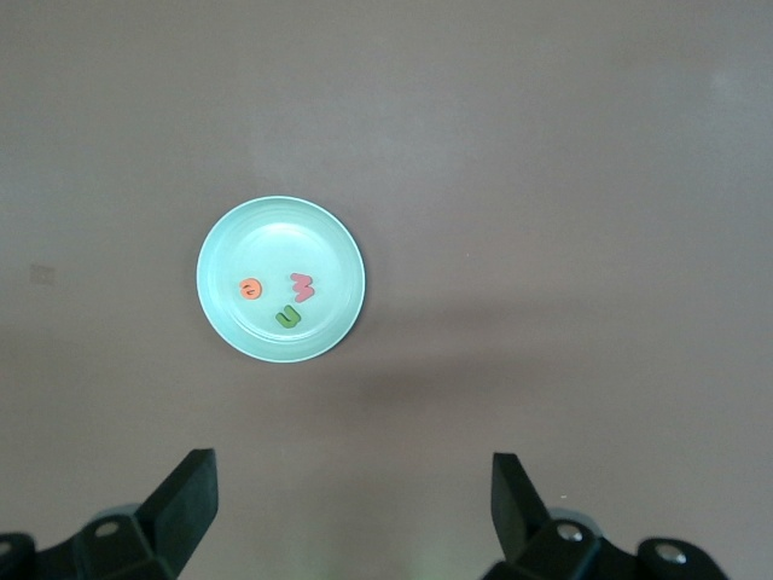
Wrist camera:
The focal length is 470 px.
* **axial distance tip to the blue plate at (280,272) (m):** 0.413
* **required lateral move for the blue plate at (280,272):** left
